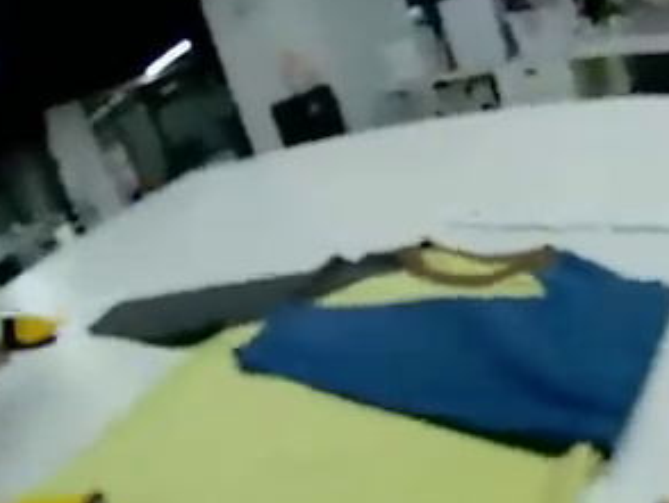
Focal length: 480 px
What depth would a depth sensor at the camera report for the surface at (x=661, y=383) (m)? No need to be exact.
0.21 m

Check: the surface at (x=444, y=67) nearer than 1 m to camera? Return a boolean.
False

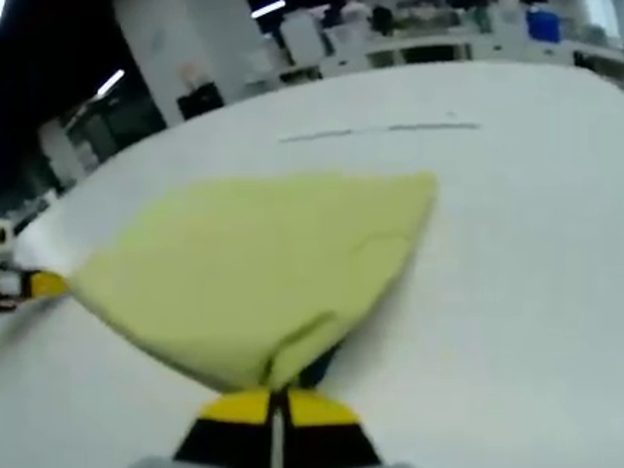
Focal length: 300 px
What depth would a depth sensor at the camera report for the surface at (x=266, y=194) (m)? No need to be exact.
0.30 m

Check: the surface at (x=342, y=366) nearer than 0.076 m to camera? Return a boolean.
False

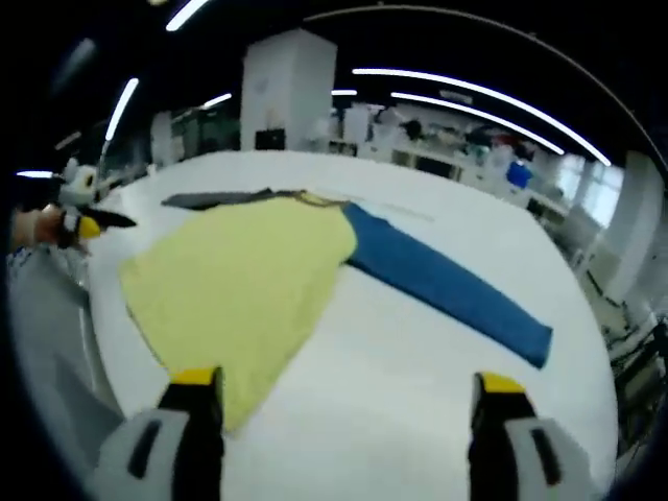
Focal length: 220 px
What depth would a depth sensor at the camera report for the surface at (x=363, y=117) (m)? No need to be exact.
2.08 m

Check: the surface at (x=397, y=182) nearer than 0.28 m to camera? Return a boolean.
False

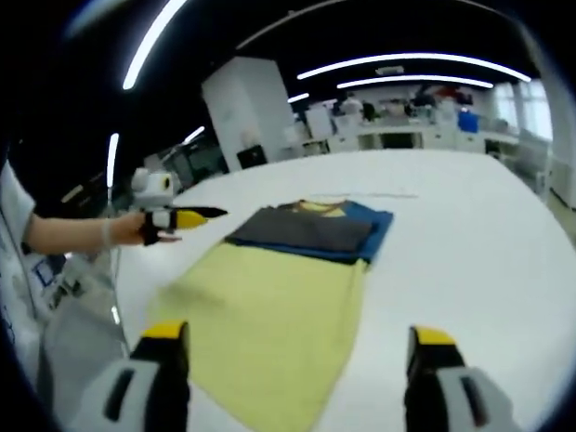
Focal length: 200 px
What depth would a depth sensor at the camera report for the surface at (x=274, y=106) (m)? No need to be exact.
3.00 m

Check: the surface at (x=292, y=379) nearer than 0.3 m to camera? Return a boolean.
True

